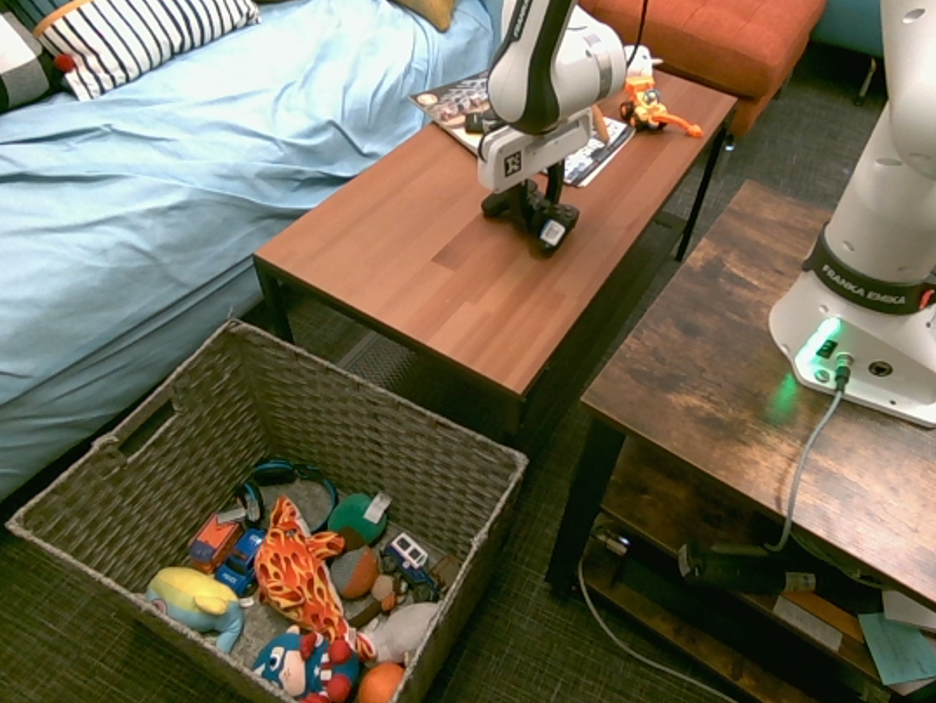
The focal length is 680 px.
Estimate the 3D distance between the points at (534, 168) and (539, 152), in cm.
2.3
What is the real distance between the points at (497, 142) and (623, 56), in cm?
19.7
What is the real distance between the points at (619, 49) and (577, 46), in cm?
5.9
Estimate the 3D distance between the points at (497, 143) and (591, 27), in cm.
19.2
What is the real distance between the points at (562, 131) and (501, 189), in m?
0.128
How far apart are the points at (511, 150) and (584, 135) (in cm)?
14.7
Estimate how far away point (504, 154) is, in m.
0.915
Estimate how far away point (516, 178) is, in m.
0.955
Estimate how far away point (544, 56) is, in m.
0.724
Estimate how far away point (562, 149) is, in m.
0.992
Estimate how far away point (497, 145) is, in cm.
90.5
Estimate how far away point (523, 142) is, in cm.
92.9
